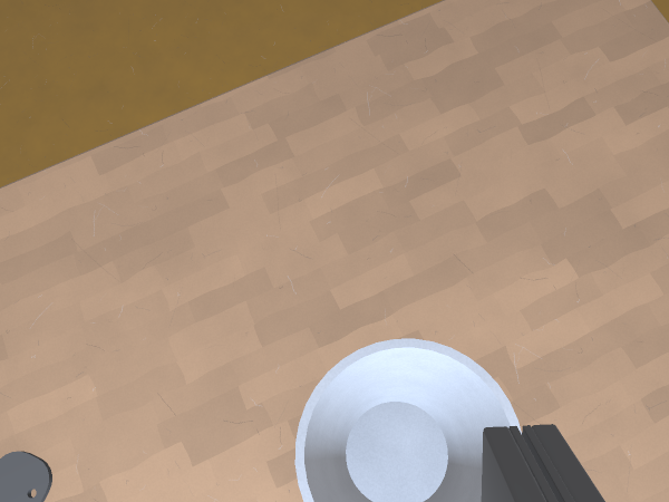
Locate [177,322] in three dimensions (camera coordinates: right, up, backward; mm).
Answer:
(-75, -35, -307)

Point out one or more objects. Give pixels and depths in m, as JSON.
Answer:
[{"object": "key", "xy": [17, 484], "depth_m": 0.284}, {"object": "cup", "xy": [398, 432], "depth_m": 0.283}]

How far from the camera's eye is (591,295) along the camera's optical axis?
0.302 meters

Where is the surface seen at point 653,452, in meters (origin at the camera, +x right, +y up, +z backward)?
(0.141, -0.089, -0.280)

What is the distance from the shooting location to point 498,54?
0.345 metres

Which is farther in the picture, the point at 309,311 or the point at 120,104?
the point at 120,104

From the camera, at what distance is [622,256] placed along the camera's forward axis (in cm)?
30.7

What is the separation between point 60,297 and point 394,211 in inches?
6.68

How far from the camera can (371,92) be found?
341 mm

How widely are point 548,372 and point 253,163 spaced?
17.7cm

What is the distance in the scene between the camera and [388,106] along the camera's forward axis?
338mm

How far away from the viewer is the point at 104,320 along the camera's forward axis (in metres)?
0.309

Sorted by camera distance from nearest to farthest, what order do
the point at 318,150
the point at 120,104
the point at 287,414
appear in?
the point at 287,414 → the point at 318,150 → the point at 120,104

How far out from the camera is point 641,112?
331 mm

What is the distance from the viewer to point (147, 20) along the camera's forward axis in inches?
49.71

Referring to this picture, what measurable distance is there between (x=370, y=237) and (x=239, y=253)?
0.216ft
